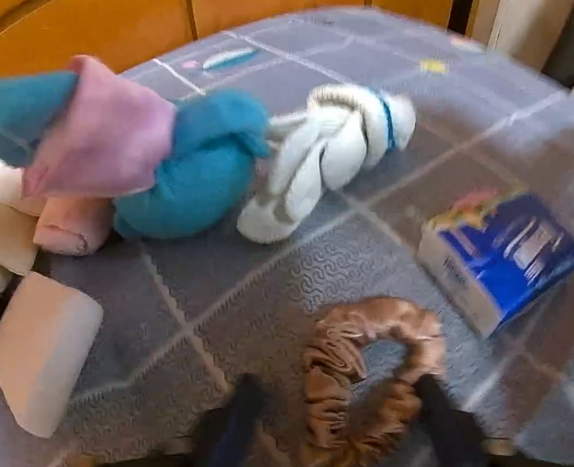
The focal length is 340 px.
How far into the scene is the brown scrunchie near (368, 392), counting from the camera?

about 12.0 centimetres

Which of the two, the point at (409, 202) or the point at (219, 58), is further from the camera?

the point at (219, 58)

Is the point at (234, 315) or the point at (127, 263) the nearer one?

the point at (234, 315)

Distance between the brown scrunchie near (368, 392) and the point at (221, 208) please

about 11.0 centimetres

